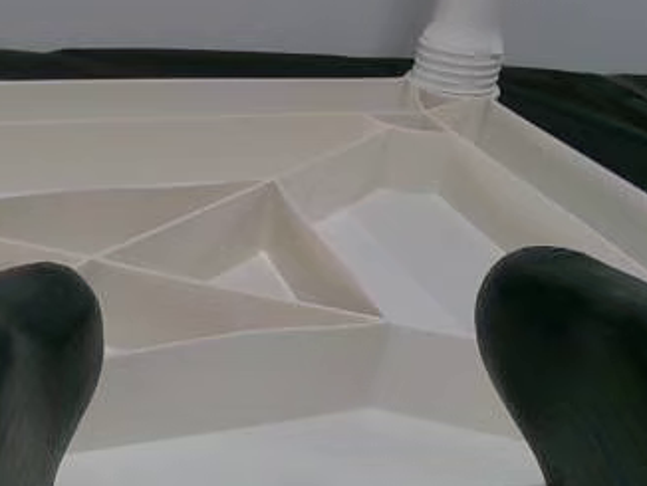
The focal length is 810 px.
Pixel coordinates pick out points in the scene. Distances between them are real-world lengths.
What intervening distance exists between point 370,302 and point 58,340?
0.170 metres

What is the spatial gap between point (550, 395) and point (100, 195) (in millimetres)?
214

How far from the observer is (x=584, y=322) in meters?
0.084

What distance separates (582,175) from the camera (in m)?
0.362

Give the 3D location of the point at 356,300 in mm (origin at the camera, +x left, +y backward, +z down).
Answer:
(-10, -255, 18)

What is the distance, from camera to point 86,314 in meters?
0.094

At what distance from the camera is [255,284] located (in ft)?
0.945

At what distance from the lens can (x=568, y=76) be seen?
622 mm

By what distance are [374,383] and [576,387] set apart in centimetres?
14.9

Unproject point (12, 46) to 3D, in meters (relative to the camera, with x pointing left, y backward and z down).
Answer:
(0.213, -0.533, -0.136)

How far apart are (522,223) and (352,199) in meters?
0.075

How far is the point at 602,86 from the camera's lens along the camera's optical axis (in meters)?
0.632

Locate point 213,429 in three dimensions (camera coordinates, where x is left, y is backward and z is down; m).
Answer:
(0.030, -0.215, 0.050)

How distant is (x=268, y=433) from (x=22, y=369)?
15.4cm

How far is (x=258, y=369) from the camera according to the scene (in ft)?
0.700

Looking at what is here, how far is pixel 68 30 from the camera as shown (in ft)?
1.757

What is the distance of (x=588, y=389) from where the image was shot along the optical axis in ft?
0.268
